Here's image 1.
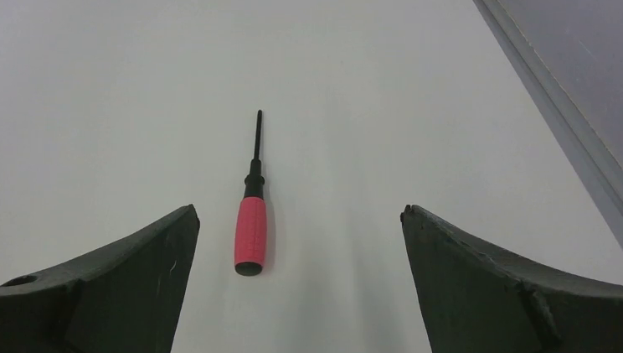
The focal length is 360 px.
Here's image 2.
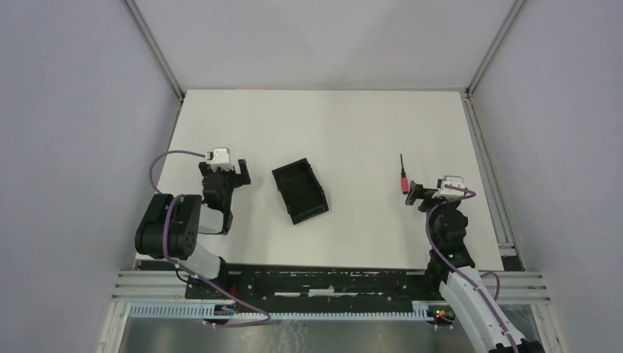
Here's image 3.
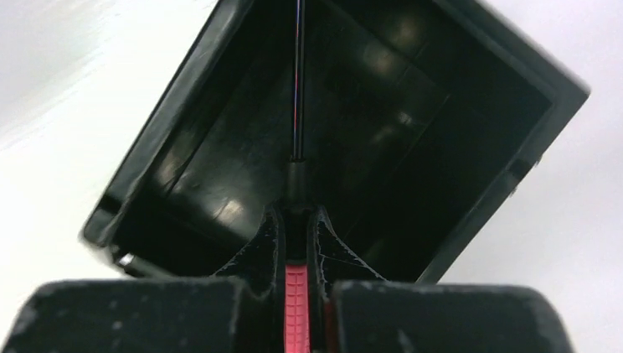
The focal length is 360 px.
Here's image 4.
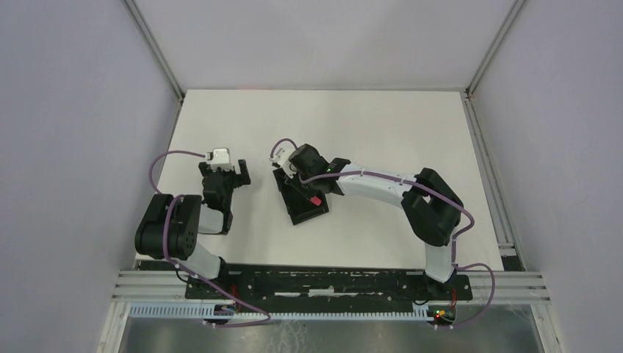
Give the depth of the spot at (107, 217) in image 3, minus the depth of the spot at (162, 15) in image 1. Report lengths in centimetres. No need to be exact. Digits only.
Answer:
-30
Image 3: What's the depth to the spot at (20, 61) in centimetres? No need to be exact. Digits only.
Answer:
17
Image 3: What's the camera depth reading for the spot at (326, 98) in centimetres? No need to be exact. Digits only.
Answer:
19
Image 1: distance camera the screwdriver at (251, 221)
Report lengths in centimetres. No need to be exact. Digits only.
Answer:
25
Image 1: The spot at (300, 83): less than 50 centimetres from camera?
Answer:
yes
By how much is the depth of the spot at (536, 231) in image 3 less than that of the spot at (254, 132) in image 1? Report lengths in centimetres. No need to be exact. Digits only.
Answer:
10
